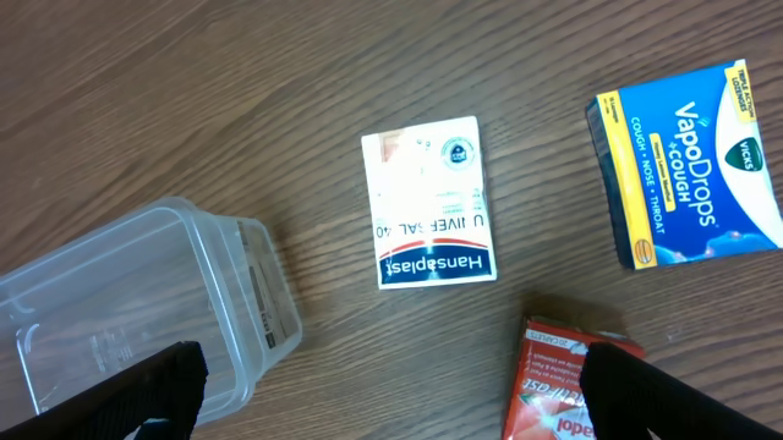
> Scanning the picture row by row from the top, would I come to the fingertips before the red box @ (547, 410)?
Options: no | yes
yes
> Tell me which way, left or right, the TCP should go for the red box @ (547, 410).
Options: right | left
right
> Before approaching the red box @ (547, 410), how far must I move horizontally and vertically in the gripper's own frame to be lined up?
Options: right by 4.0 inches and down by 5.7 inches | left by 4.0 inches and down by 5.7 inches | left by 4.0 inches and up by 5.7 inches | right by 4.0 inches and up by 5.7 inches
right by 4.0 inches and down by 5.7 inches
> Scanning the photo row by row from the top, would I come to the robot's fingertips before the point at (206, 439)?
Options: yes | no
yes
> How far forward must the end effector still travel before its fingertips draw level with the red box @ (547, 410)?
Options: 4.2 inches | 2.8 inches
4.2 inches
